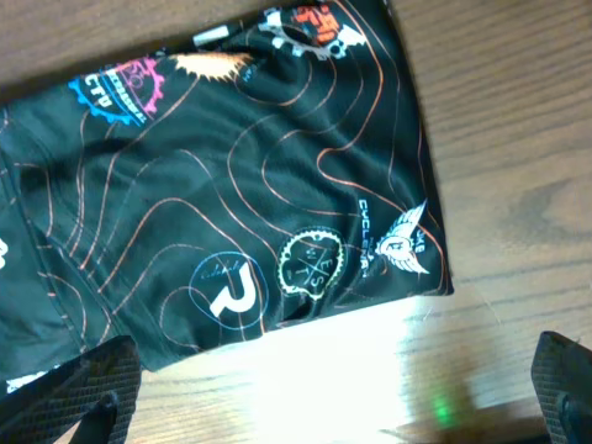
Question: If the gripper moves 2 inches in the direction it points, is it still short of the black jersey, or not?
Answer: yes

Question: Which way, and how far, should the hand shift sideways to be centered on the black jersey? Answer in a sentence.
Answer: With respect to the gripper tips, the lateral displacement of the black jersey is 3.0 inches left.

